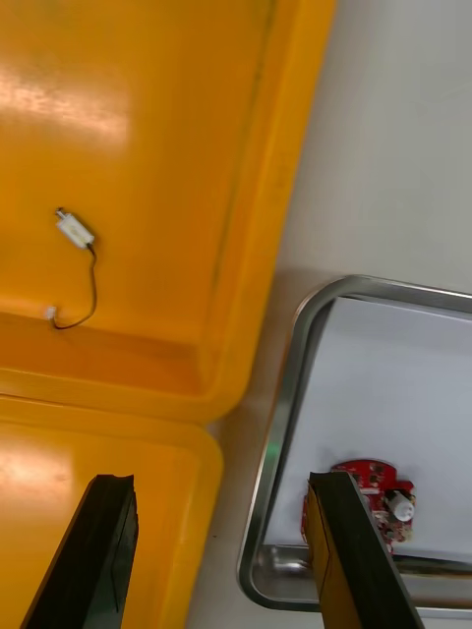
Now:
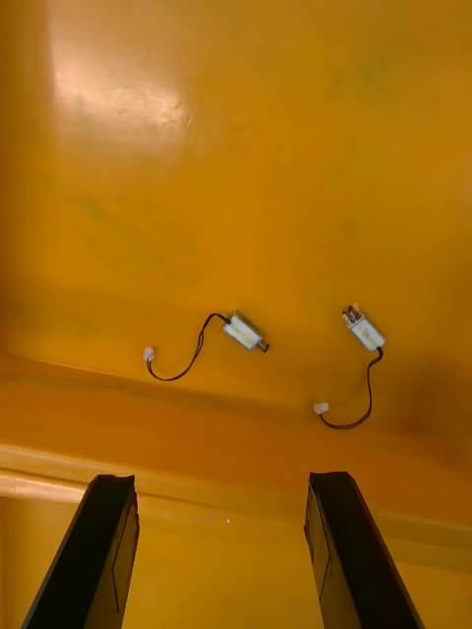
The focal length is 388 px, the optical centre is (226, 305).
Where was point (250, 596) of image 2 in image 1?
[22, 535]
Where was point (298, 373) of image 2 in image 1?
[26, 277]
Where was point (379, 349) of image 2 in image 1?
[88, 246]
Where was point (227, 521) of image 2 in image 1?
out of view
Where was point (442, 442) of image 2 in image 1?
[173, 345]
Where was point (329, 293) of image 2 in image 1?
[42, 195]
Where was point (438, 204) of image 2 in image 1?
[124, 113]
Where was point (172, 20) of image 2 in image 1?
out of view
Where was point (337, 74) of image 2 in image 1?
out of view
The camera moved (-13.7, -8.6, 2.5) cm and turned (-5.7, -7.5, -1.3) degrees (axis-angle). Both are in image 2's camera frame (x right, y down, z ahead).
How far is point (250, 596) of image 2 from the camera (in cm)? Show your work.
Match in image 1: (22, 535)
Lens distortion: too large to triangulate
Depth: about 29.8 cm
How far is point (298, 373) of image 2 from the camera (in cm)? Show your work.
Match in image 1: (26, 277)
Lens distortion: small
Corrected for the turn = (26, 277) rotated by (5.7, 7.5, 1.3) degrees = (86, 237)
Shift in x = 86 - 298 = -212 px
Pixels from centre = 86 - 226 = -140 px
Depth = (focal length * move right - pixels from centre * move ahead) / shift = (388 * (-13.7) - (-140) * 2.5) / (-212) = (-5315.6 - (-350)) / (-212) = -4965.6 / (-212) = 23.4 cm
